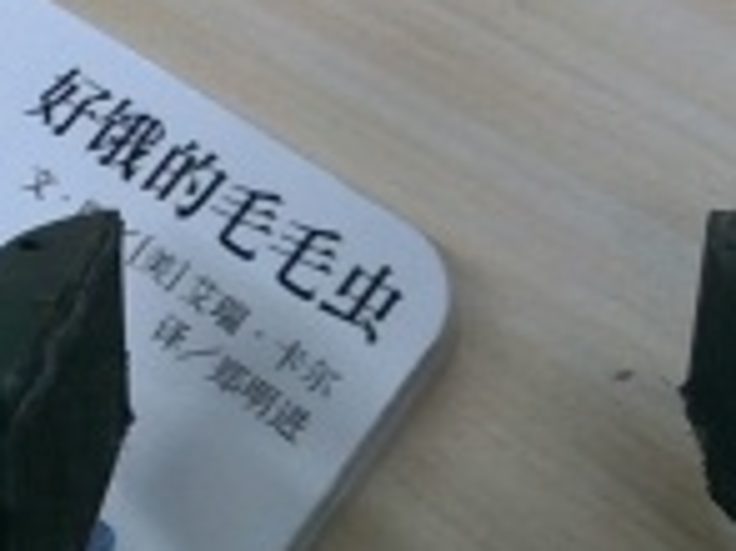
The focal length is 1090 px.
Q1. Could you estimate how far pixel x=573, y=458 is from the camera? I need it in inches.
A1. about 4.7 inches

Q2. Could you estimate how far pixel x=513, y=227 is from the camera? I need it in inches.
A2. about 5.1 inches

Q3. Could you estimate how far pixel x=513, y=197 is from the camera? I need it in inches.
A3. about 5.2 inches

